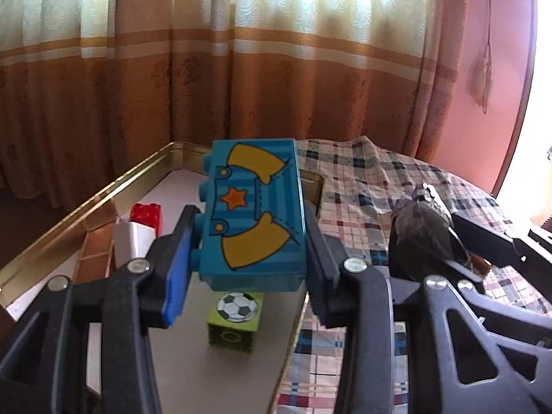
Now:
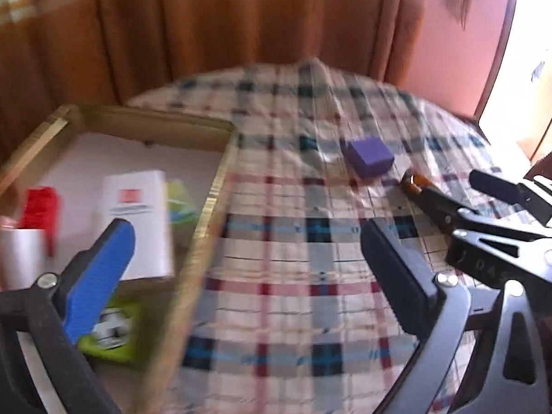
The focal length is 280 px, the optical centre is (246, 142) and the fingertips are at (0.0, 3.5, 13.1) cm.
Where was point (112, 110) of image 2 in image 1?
[204, 153]
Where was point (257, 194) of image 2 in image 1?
[332, 232]
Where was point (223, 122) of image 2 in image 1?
[314, 174]
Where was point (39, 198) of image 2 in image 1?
[146, 212]
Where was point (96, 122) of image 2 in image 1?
[189, 161]
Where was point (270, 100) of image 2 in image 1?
[332, 167]
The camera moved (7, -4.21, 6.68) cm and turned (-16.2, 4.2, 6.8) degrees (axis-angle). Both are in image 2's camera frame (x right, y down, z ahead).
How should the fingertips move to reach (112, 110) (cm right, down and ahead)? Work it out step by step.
Match in image 1: (204, 153)
Lens distortion: too large to triangulate
Depth by eye ≈ 26.8 cm
Right of the camera ≈ -13.9 cm
Down from the camera ≈ -3.3 cm
Offset = (right, down, depth) − fingertips = (-13.9, -3.3, 26.8) − (0.0, 3.5, 13.1) = (-13.9, -6.8, 13.7) cm
Between the fingers? no
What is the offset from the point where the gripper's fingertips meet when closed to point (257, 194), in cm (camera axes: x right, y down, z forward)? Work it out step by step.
Match in image 1: (332, 232)
Lens distortion: too large to triangulate
Depth by eye ≈ 24.7 cm
Right of the camera = (x − centre x) × depth ÷ focal length = (257 − 246) × 24.7 ÷ 280 = 1.0 cm
Down from the camera = (y − centre y) × depth ÷ focal length = (194 − 142) × 24.7 ÷ 280 = 4.6 cm
Offset = (right, down, depth) − fingertips = (1.0, 4.6, 24.7) − (0.0, 3.5, 13.1) = (1.0, 1.1, 11.6) cm
Between the fingers? no
